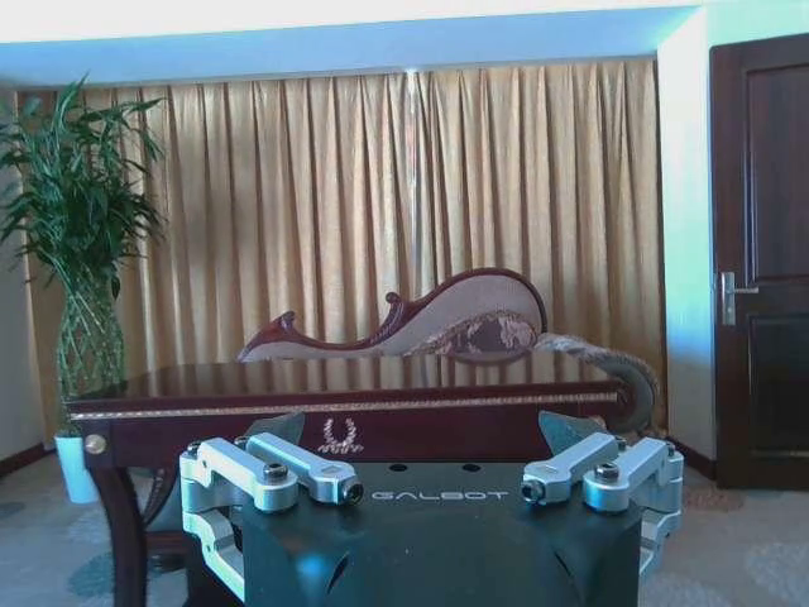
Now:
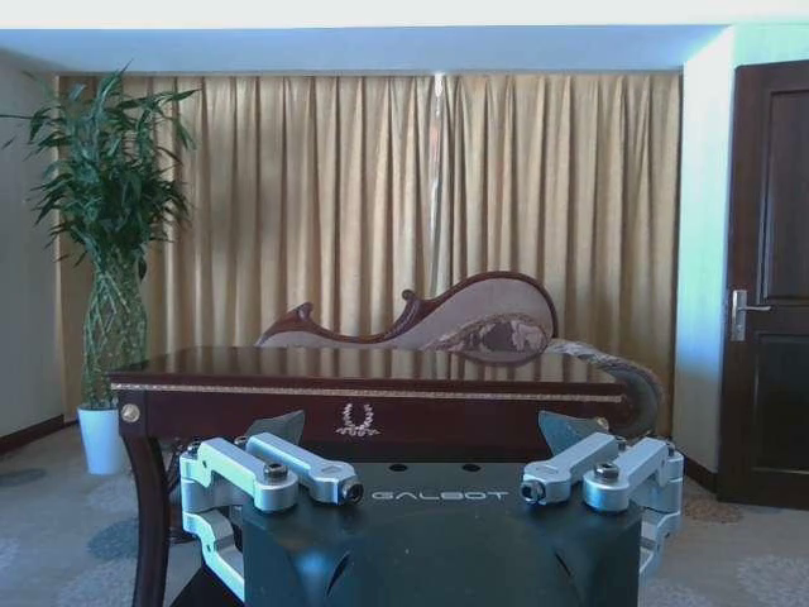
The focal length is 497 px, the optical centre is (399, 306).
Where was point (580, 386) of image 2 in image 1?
[574, 385]
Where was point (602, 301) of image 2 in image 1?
[590, 293]
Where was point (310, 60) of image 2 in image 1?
[277, 62]
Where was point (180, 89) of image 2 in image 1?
[145, 99]
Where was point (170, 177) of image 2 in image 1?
[139, 190]
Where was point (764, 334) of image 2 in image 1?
[754, 316]
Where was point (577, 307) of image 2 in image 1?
[564, 301]
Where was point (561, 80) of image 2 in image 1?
[535, 71]
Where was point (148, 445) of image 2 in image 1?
[118, 478]
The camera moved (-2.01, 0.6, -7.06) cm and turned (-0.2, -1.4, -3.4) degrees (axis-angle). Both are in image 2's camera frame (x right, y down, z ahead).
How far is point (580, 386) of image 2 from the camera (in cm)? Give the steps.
Same point in image 1: (574, 385)
Lens distortion: small
With the camera's turn undone = (574, 385) rotated by (0.2, 1.4, 3.4) degrees = (583, 395)
Disparity in y = 395 - 386 = 9 px, too small to triangulate
Estimated depth: about 110.0 cm
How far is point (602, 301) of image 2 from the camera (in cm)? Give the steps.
Same point in image 1: (590, 293)
Lens distortion: small
With the camera's turn undone = (590, 293) rotated by (0.2, 1.4, 3.4) degrees = (605, 303)
Disparity in x = 605 - 602 = 3 px, too small to triangulate
Estimated depth: about 323.2 cm
